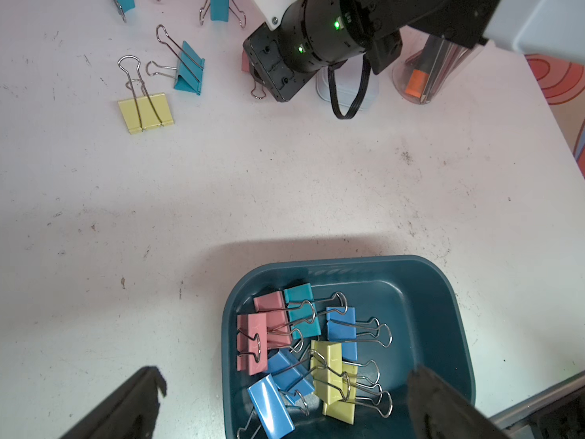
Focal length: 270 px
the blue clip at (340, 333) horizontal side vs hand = Right
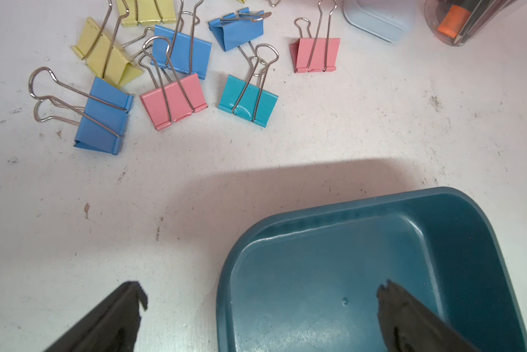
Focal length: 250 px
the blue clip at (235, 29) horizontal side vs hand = Left
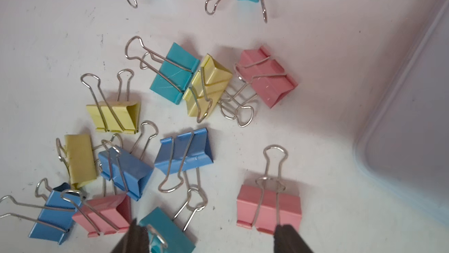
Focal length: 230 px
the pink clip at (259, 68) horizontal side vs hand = Right
